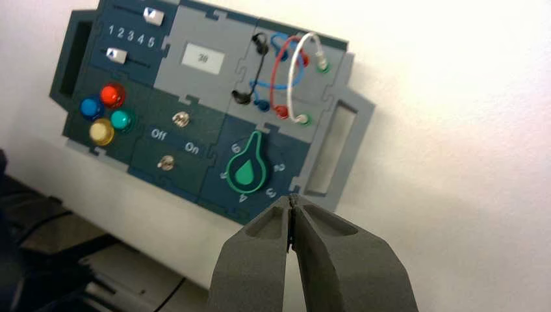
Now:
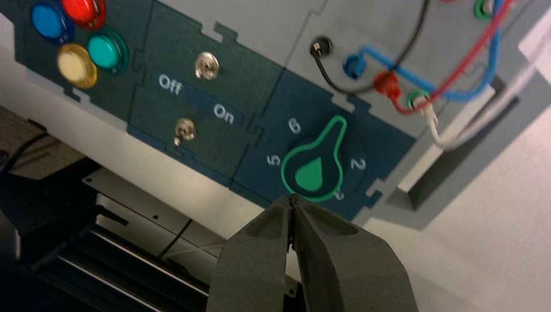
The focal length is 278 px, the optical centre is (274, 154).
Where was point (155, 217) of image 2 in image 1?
[143, 292]
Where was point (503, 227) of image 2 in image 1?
[416, 223]
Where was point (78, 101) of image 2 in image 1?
[97, 155]
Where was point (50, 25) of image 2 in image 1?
[90, 109]
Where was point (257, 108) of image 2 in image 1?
[212, 141]
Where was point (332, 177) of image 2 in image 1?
[258, 172]
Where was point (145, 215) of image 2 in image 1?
[134, 290]
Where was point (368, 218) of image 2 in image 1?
hidden
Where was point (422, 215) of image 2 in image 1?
[329, 198]
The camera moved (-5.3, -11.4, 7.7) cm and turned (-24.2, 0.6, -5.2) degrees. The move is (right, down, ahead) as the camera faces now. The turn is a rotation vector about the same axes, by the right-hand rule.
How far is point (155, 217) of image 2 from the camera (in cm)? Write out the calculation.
Match in image 1: (143, 292)
Lens distortion: small
Without the rotation = (143, 292) rotated by (24.2, -0.6, 5.2) degrees = (146, 154)
Parallax in y = 154 - 217 = -63 px
Pixels from centre = 154 - 154 = 0 px
Depth = (focal length × move down - pixels from centre × move ahead) / parallax = (278 × (-11.4) - 0 × 7.7) / (-63) = (-3169.2 - 0) / (-63) = -3169.2 / (-63) = 50.3 cm
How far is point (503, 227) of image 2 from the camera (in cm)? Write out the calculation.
Match in image 1: (416, 223)
Lens distortion: small
Without the rotation = (416, 223) rotated by (24.2, -0.6, 5.2) degrees = (408, 116)
Parallax in y = 116 - 227 = -111 px
Pixels from centre = 116 - 154 = -38 px
Depth = (focal length × move down - pixels from centre × move ahead) / parallax = (278 × (-11.4) - (-38) × 7.7) / (-111) = (-3169.2 - (-292.6)) / (-111) = -2876.6 / (-111) = 25.9 cm
